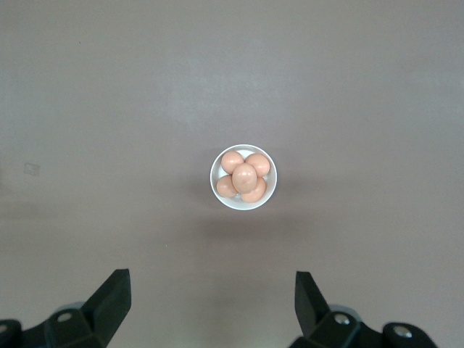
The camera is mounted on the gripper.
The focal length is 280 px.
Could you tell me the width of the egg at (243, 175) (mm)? I'd put it at 43 mm.
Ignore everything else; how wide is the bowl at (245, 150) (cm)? It's about 12.0 cm across.
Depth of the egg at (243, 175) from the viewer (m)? Estimated at 0.481 m.
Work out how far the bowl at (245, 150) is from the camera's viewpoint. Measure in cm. The depth is 52.8 cm.
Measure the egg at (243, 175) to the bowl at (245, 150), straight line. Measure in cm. I'd say 6.7 cm.
